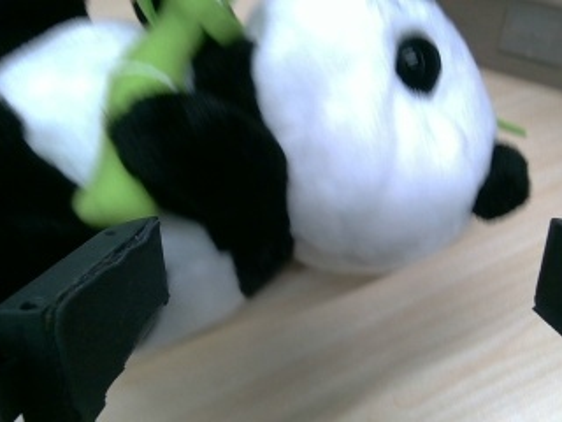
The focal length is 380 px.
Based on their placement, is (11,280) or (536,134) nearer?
(11,280)

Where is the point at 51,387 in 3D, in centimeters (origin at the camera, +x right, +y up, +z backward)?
(-3.4, -2.6, -6.0)

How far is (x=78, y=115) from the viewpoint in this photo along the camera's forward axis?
0.393ft

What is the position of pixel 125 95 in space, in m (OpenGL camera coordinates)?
(-0.044, 0.033, -0.112)

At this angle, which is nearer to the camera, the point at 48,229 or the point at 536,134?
the point at 48,229

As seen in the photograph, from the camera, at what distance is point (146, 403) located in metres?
0.17

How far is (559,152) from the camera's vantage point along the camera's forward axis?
0.23m

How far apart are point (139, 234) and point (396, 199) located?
78 millimetres

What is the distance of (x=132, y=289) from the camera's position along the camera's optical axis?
0.08 meters

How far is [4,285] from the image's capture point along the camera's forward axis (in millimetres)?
106

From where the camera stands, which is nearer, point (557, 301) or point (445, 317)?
point (557, 301)

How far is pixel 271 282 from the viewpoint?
200 mm

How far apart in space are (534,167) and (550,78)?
0.09 meters

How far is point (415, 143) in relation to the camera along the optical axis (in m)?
0.12

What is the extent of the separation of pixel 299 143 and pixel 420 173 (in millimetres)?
41

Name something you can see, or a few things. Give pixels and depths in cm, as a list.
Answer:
- toy panda [295, 150]: 12.1 cm

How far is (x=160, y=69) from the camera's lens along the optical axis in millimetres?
117

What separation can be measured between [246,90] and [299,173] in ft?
0.10
